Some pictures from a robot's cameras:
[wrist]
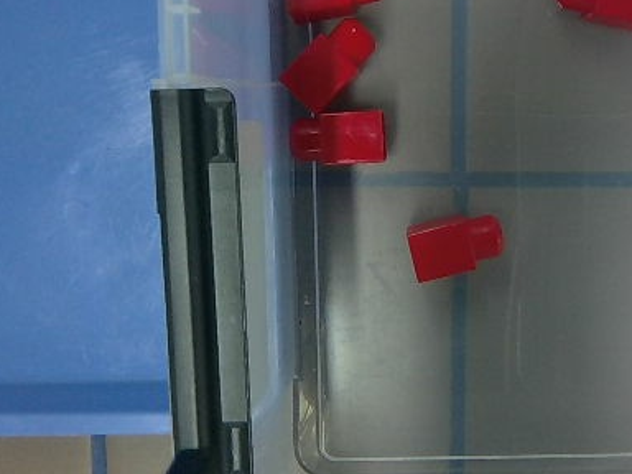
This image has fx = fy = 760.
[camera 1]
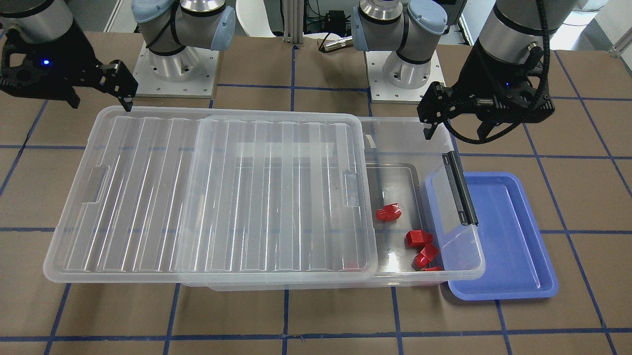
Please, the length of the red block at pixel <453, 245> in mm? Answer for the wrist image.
57
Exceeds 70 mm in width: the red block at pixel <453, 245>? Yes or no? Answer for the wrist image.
no
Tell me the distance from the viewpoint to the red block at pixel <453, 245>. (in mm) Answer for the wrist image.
454
